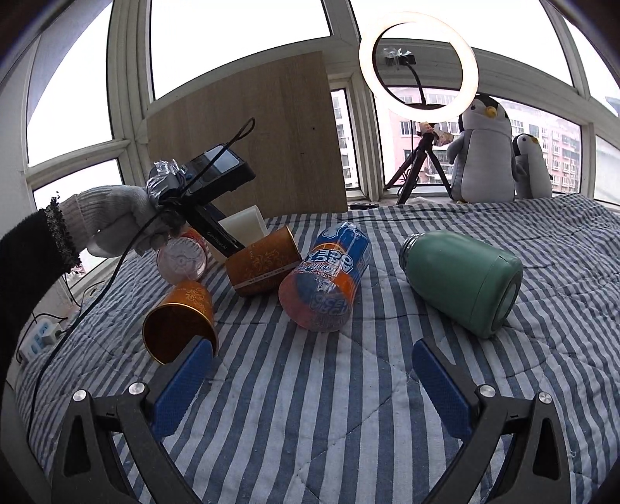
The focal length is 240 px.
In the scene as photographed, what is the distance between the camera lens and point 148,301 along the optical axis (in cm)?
31.5

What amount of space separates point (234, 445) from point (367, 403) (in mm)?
98

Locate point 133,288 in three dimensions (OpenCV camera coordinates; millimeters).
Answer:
(-337, 36, 364)

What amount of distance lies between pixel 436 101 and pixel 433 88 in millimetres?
65

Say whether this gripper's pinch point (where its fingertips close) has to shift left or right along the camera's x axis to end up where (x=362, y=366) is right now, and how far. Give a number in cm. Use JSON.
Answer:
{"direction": "right", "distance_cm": 3.9}

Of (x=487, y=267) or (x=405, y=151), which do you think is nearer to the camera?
(x=487, y=267)

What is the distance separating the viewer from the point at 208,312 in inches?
7.99

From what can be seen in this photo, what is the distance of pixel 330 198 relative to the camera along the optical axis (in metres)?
0.51

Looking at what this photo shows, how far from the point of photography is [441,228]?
1.183 feet

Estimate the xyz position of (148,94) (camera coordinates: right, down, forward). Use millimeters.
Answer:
(-519, -561, 475)

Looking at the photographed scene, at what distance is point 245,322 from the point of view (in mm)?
243

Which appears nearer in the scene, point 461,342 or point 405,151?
point 461,342

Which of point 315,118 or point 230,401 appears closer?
point 230,401

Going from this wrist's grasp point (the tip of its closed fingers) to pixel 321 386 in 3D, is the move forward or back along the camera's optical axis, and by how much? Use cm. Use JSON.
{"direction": "forward", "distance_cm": 3.4}

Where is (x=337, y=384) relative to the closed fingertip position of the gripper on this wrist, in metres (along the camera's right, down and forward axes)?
(0.019, 0.048, 0.034)

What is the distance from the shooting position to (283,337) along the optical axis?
0.21m

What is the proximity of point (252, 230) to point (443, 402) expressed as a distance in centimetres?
33.4

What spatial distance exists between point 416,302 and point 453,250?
0.07 meters

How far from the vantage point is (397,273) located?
0.27 m

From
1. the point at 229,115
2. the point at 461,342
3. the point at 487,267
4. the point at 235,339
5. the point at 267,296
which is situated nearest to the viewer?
the point at 487,267

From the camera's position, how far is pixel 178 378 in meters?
0.07

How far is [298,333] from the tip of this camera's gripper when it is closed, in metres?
0.09

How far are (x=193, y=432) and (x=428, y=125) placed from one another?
57.8cm

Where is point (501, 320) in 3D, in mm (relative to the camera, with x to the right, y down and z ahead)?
(164, 44, 155)

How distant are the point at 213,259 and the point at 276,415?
1.059 feet

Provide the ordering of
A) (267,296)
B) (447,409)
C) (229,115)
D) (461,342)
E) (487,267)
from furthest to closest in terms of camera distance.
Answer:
(229,115) > (267,296) > (461,342) > (487,267) > (447,409)

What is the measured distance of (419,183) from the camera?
0.55m
